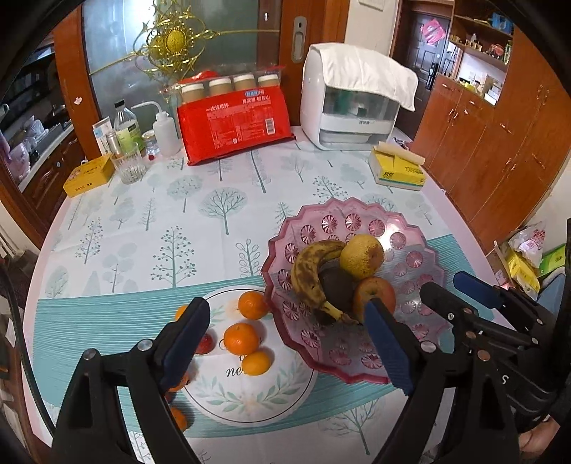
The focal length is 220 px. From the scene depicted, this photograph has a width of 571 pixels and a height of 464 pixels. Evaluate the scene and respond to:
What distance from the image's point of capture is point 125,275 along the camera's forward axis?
0.315 meters

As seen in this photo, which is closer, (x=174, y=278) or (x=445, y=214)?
(x=174, y=278)

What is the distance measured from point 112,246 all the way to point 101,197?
0.209m

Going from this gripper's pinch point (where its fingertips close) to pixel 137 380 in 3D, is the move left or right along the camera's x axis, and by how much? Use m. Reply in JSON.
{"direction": "left", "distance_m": 0.050}

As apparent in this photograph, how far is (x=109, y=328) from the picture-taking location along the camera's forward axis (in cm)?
25.6

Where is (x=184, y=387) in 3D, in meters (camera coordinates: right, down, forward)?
(-0.135, 0.197, 0.227)

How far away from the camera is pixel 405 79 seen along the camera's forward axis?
39.4 cm

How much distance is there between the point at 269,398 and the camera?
0.231 metres

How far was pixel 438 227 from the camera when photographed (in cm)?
42.7

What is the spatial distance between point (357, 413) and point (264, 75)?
0.726 metres

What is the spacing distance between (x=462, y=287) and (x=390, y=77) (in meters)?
0.519

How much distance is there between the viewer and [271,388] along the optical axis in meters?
0.240

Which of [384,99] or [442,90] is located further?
[442,90]

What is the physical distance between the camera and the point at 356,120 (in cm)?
47.6

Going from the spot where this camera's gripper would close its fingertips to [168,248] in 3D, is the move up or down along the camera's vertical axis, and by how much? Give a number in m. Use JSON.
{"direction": "up", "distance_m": 0.024}

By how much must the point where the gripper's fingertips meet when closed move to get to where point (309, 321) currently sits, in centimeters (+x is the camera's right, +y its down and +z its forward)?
(3.3, 6.8, 14.0)

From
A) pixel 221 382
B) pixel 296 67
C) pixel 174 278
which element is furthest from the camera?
pixel 296 67

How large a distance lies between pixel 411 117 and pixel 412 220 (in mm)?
2893

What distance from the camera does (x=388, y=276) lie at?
1.099 ft

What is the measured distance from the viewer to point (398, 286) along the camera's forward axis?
32.0cm

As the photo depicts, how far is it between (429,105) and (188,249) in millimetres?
2377

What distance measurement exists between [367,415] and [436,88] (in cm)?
242.0

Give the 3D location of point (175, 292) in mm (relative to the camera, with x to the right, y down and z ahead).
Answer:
(-172, 79, 310)

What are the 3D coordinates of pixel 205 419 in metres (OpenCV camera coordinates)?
(-0.103, 0.233, 0.204)

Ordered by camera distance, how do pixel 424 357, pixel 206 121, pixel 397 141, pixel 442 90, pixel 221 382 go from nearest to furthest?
1. pixel 424 357
2. pixel 221 382
3. pixel 206 121
4. pixel 442 90
5. pixel 397 141

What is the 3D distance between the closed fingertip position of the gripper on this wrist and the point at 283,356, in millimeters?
182

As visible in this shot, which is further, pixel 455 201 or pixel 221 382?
pixel 455 201
